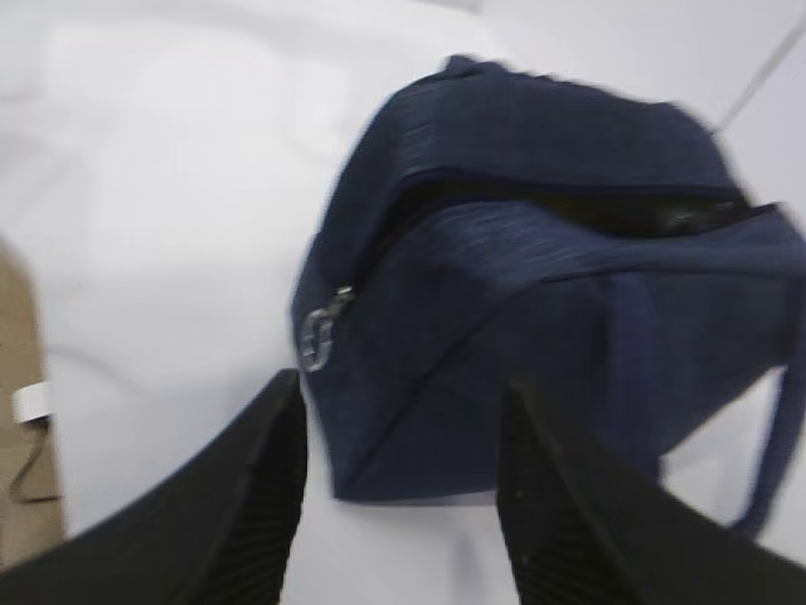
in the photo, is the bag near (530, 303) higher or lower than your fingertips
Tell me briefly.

The bag near (530, 303) is higher in the photo.

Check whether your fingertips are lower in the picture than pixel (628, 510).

No.

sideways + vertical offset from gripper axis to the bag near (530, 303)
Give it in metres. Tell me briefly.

You'd move 0.047 metres to the right and 0.023 metres down.

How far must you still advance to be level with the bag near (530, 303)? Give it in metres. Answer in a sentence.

Moving straight along its axis, the tool tip reaches the level of the bag near (530, 303) after 0.091 metres.

